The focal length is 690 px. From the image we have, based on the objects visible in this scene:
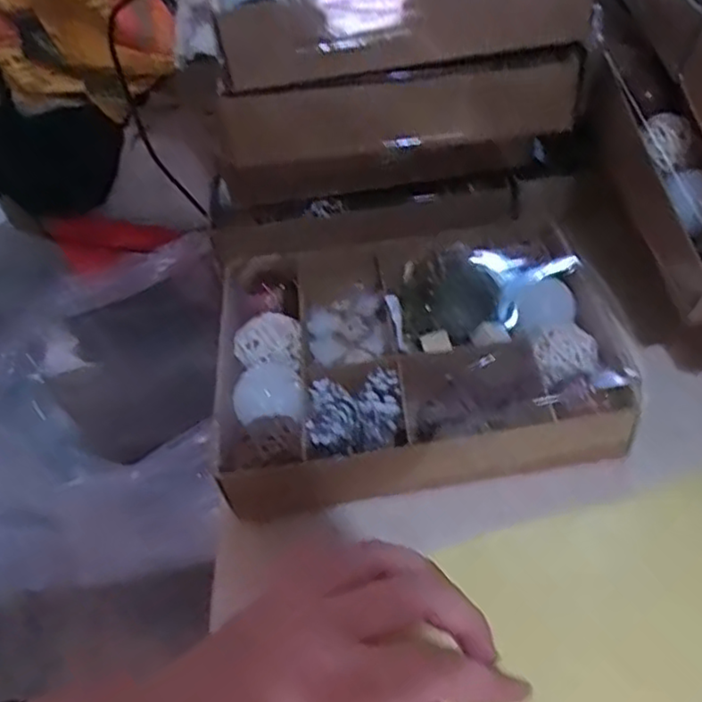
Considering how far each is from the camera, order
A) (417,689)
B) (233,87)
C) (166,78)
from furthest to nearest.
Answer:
(166,78) → (233,87) → (417,689)

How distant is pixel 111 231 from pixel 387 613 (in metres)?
0.939

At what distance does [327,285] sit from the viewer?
45.3 cm

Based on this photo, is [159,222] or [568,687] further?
[159,222]

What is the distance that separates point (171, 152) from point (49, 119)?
17.4 centimetres

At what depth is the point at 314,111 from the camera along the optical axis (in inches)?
15.92

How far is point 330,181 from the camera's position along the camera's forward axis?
1.482 ft

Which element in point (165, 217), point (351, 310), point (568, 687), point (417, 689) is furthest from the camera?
point (165, 217)

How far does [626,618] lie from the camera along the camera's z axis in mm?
286

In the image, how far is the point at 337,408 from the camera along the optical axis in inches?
13.41

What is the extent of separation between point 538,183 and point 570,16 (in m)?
0.104

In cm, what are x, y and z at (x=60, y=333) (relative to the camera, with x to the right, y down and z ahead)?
(-38.8, -2.1, 98.3)

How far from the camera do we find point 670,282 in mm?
347

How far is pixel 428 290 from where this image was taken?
1.269 ft

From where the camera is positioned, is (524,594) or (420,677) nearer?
(420,677)

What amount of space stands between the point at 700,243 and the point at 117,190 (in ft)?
2.890

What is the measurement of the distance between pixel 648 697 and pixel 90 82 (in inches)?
37.06

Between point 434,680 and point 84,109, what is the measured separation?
0.990 m

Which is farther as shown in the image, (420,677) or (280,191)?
(280,191)

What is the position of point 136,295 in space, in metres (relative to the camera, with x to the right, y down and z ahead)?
(-0.285, -0.072, 0.969)

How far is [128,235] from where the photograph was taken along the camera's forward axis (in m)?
1.099

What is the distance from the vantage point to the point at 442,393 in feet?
1.251

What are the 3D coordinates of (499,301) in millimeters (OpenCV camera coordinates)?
(83, -28, 378)
